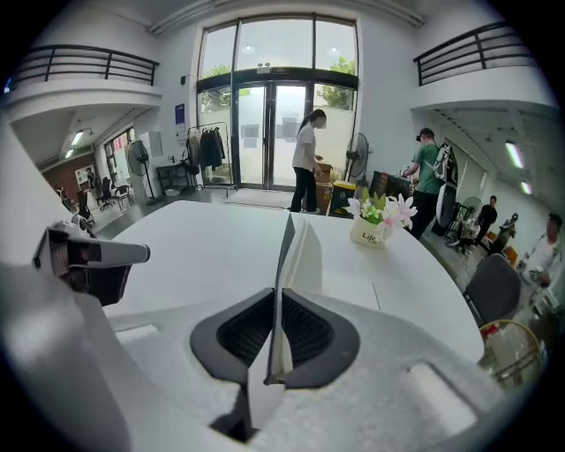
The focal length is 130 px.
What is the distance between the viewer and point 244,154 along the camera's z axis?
2.839m

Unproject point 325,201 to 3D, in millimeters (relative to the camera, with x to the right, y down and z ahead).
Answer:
(807, -367, 2252)

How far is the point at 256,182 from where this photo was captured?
10.314 feet

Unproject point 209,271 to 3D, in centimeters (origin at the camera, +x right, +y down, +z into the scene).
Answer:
(-16.1, 11.3, 28.1)

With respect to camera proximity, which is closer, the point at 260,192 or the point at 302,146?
the point at 302,146

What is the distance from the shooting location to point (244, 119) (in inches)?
96.59

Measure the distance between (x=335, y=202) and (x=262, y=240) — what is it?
2.082m

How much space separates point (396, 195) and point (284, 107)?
2722 millimetres

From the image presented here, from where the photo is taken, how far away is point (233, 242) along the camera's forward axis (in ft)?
1.241

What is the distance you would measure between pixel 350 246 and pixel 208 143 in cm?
295.6

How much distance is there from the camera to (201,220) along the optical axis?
1.557 ft

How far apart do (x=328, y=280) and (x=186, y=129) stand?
3.801 metres

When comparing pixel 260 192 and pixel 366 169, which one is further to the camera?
pixel 260 192

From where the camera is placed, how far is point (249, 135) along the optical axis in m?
2.618

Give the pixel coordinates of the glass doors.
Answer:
[284, 146]

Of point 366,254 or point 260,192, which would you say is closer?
point 366,254

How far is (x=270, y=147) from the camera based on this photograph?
2693mm

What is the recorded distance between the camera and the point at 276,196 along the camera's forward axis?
285.0 centimetres
